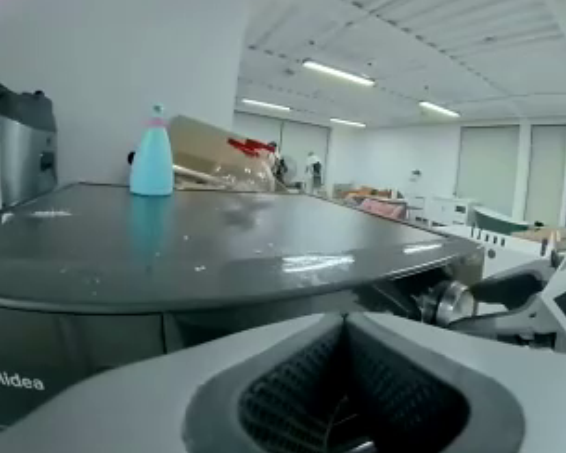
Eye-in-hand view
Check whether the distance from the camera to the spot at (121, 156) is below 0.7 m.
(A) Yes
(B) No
(B) No
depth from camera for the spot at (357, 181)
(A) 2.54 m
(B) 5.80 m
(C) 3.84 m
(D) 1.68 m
(B) 5.80 m
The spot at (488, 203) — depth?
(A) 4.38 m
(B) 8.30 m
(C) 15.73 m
(A) 4.38 m
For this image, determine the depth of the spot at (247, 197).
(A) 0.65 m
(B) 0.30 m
(A) 0.65 m
